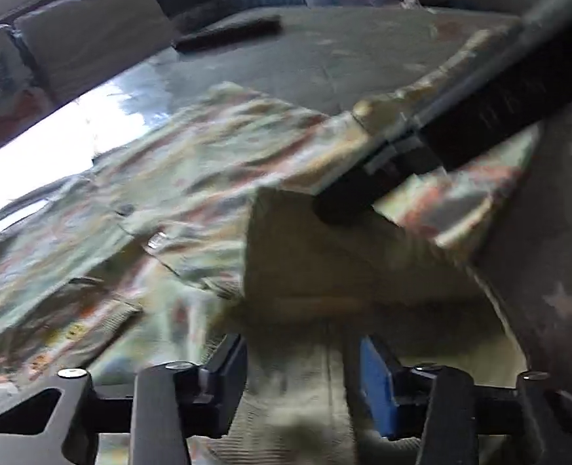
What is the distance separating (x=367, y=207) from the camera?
0.17 metres

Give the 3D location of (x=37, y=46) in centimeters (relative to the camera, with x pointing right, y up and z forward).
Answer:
(-95.8, 70.5, 159.9)

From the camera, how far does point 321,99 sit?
41.9 centimetres

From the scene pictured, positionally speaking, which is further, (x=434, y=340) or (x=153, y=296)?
(x=153, y=296)

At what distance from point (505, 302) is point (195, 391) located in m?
0.15

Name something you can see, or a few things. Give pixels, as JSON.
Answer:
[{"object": "collar band", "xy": [293, 397]}]

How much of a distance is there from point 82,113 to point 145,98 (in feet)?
0.32

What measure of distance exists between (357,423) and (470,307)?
74 mm

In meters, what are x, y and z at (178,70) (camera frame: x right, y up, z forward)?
(-0.143, 0.212, 0.607)

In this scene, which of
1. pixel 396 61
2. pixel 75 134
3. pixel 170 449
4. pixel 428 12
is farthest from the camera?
pixel 428 12

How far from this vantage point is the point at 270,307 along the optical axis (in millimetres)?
211

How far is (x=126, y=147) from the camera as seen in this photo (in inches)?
16.90

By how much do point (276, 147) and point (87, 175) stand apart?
0.18 m

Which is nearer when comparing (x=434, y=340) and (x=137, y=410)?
(x=137, y=410)

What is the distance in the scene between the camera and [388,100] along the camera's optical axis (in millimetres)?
343

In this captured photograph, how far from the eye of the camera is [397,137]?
0.485ft

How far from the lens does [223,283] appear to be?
0.757 feet

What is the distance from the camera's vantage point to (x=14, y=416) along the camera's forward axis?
0.255ft
